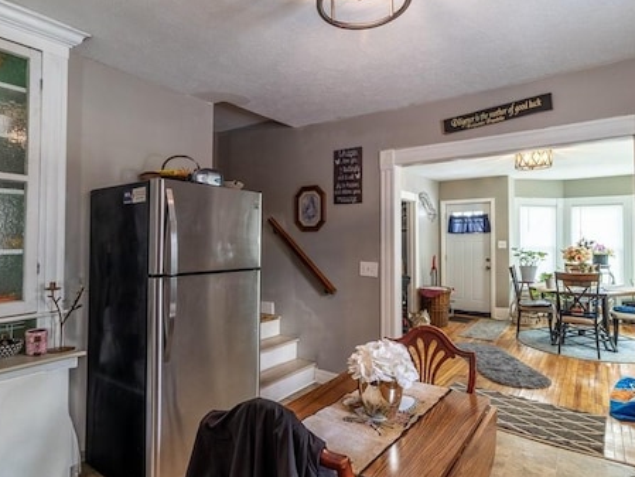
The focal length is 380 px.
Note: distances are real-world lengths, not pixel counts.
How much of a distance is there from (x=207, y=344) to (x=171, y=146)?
1.54 m

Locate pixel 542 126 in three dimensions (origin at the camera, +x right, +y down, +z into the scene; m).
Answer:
(1.49, -0.74, 2.53)

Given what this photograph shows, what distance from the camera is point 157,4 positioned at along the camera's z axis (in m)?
1.80

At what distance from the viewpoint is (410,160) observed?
3.08m

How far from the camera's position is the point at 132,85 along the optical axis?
260cm

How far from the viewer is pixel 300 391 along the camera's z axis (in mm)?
3338

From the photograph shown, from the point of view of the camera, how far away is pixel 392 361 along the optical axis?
51.4 inches

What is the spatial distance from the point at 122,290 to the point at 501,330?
5.35m

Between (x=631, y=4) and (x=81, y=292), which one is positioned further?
(x=81, y=292)

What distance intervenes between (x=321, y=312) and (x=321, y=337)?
233 mm

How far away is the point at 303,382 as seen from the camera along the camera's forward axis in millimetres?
3379

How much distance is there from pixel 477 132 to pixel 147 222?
2288mm

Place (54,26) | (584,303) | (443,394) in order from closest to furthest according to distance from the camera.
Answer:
(443,394), (54,26), (584,303)

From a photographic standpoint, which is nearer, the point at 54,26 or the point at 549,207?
the point at 54,26

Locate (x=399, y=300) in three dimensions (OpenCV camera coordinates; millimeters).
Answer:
(683, 518, 3189)

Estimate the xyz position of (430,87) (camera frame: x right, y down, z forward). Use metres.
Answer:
(0.80, -1.07, 2.70)

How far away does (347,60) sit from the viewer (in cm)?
232

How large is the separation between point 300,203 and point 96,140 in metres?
1.79

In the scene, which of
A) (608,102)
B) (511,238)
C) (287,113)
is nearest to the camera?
(608,102)

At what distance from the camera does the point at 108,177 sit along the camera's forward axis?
2476 millimetres

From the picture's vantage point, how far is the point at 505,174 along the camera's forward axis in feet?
21.2

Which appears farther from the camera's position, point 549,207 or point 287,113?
point 549,207

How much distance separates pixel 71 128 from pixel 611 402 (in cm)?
436
